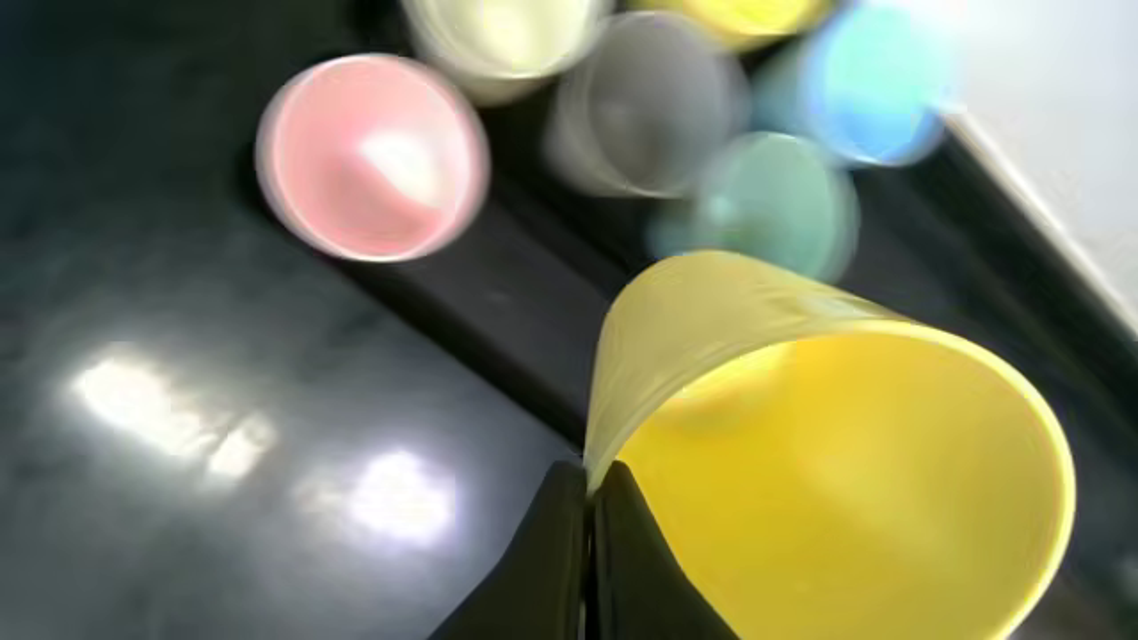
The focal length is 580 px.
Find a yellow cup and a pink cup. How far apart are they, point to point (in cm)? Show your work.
Yellow cup: pixel (840, 445), depth ~ 12.8 cm
Pink cup: pixel (374, 159), depth ~ 24.1 cm
Difference in the image plane ~ 16.9 cm
Depth difference = 24.1 - 12.8 = 11.3 cm
Straight-line distance = sqrt(difference in the image plane**2 + depth difference**2) = sqrt(16.9**2 + 11.3**2) = 20.3 cm
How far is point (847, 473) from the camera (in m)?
0.124
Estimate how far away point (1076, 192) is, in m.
0.360
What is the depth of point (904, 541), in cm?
11.0
